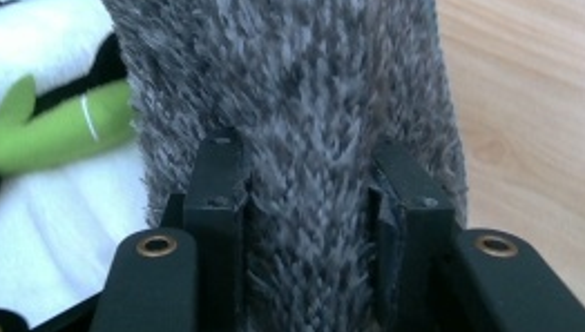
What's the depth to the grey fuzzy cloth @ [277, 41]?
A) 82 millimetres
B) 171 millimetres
A)
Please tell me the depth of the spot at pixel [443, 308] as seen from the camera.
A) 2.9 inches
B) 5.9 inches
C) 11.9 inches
A)
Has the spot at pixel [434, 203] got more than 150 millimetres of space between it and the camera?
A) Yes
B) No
B)
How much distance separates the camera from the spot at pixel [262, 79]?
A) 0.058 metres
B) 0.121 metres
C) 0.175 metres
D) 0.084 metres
D)
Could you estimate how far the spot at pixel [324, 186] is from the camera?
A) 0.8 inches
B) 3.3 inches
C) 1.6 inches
B)
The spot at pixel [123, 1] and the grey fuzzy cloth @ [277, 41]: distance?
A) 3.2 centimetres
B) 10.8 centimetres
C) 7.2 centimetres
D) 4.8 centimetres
A)
